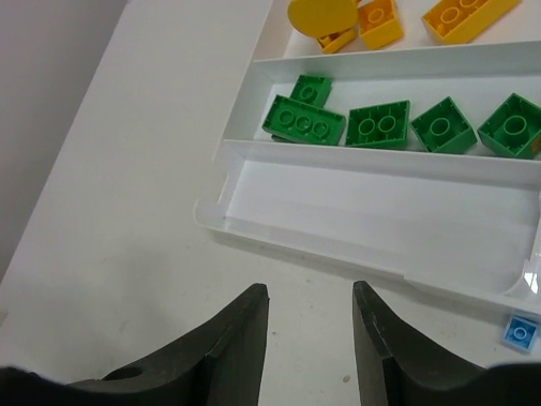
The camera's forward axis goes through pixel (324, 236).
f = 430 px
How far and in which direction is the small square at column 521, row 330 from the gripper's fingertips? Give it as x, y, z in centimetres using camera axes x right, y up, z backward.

(11.7, -3.4, -9.0)

